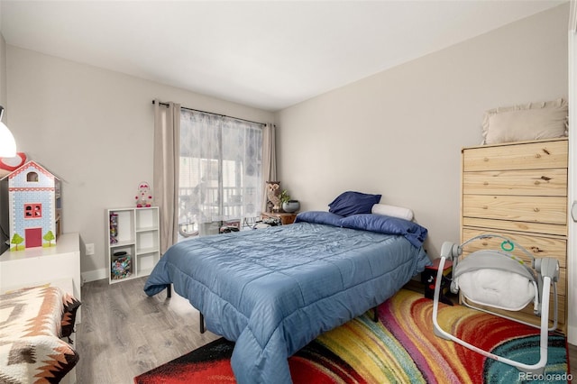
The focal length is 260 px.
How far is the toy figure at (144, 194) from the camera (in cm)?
352.3
